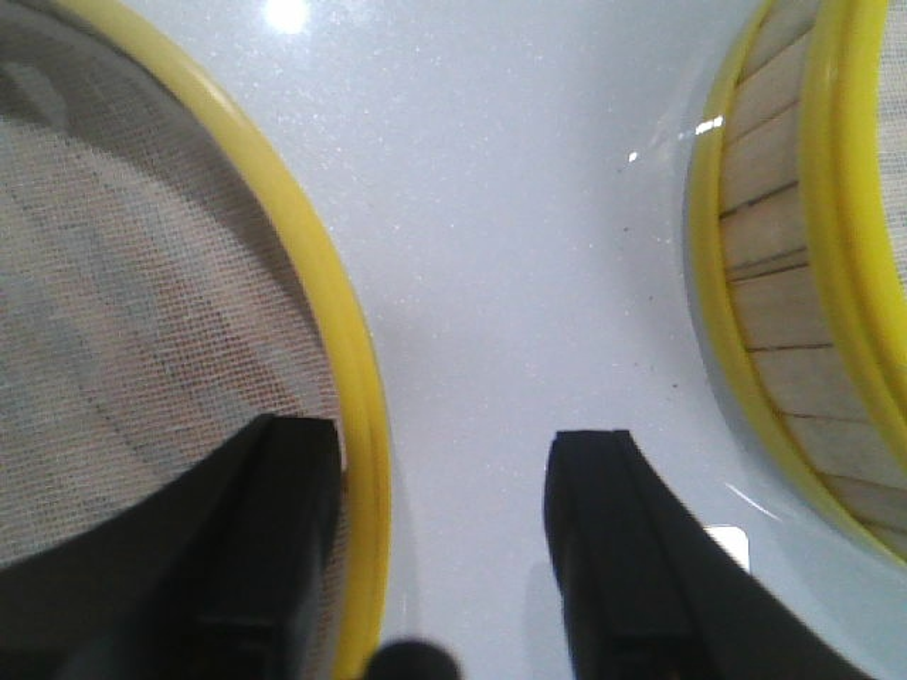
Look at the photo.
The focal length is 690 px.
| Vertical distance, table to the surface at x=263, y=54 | 0.0 cm |
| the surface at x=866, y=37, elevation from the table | 6.6 cm |
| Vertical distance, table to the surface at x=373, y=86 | 0.0 cm |
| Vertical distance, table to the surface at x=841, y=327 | 5.7 cm |
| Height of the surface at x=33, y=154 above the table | 3.0 cm |
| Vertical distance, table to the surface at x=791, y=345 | 3.7 cm |
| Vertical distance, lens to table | 19.0 cm |
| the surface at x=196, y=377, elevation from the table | 3.1 cm |
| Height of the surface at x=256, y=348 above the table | 3.2 cm |
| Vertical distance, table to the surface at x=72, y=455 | 3.0 cm |
